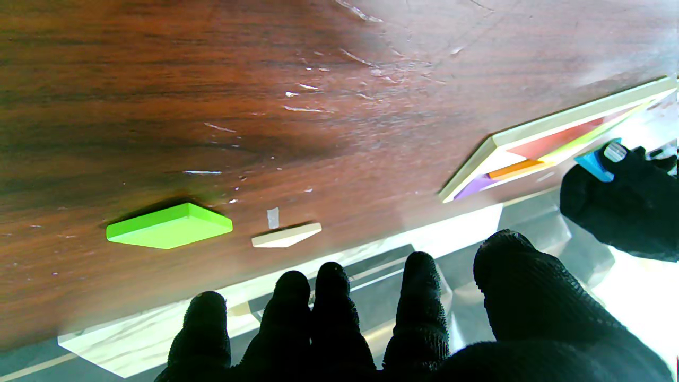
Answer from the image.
From the camera's viewpoint, is pixel (440,112) closer in than pixel (75,165)?
No
how far is it pixel (440,112) to pixel (60,90)
It's about 15.9 cm.
Pixel (60,90) and pixel (401,61): which of them is farther from the lens?
Pixel (401,61) is more distant.
Tell me how much more distant pixel (216,285) is than pixel (74,48).
Close to 42.5 cm.
Pixel (216,285) to pixel (74,48), how far?
Estimated: 48.7 cm.
Give the depth of pixel (409,147) relative to the camera.
Depth: 19.7 cm.
